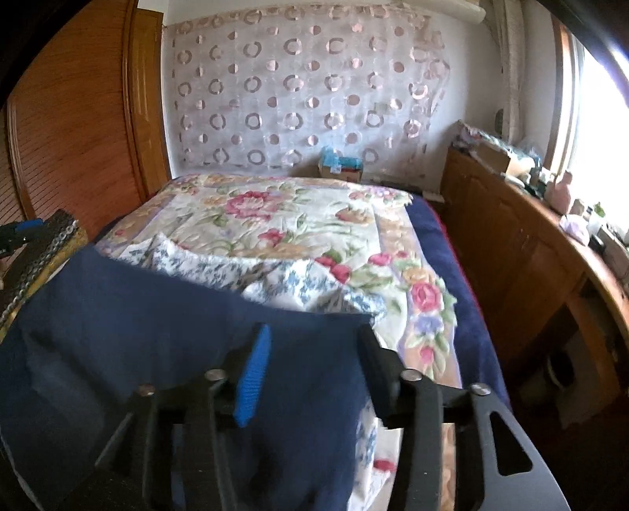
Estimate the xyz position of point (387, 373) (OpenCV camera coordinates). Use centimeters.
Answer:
(2.7, 3.9, 8.0)

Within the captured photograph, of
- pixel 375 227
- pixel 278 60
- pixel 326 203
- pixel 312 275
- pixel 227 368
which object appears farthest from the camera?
pixel 278 60

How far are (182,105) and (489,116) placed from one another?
2.571 metres

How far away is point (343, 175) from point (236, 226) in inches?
39.22

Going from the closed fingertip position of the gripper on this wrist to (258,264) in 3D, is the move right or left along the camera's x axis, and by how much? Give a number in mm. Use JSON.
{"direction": "left", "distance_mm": 158}

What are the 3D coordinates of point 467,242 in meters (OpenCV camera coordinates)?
(0.988, -0.154, 1.341)

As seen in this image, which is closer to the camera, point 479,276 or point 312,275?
point 312,275

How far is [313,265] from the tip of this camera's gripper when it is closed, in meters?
0.459

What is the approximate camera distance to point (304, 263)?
58.0cm

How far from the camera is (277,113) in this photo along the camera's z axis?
1.558 m

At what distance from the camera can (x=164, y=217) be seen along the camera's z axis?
88.0 cm

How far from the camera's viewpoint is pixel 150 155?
1523 millimetres

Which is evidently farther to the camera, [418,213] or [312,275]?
[418,213]

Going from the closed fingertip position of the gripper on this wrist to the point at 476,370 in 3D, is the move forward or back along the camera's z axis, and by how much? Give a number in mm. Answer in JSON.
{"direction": "forward", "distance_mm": 300}

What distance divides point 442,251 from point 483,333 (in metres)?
0.370

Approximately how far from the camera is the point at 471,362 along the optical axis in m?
0.449

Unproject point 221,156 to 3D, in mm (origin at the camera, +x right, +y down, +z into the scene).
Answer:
(-777, -924, 1794)

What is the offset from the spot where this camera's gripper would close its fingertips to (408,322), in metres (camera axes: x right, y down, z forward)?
(0.223, 0.098, 0.412)

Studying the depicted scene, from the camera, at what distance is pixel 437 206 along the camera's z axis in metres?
1.711

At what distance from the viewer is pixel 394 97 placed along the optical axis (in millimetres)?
1391

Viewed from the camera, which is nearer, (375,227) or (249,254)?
(249,254)

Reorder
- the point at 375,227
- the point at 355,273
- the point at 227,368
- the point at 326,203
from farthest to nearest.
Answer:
the point at 326,203
the point at 375,227
the point at 355,273
the point at 227,368

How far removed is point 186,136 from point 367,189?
162.7 centimetres

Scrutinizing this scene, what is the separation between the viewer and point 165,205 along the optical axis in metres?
0.954

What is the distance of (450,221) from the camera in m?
1.580

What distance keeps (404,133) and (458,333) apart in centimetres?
159.9

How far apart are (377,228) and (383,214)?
0.416 feet
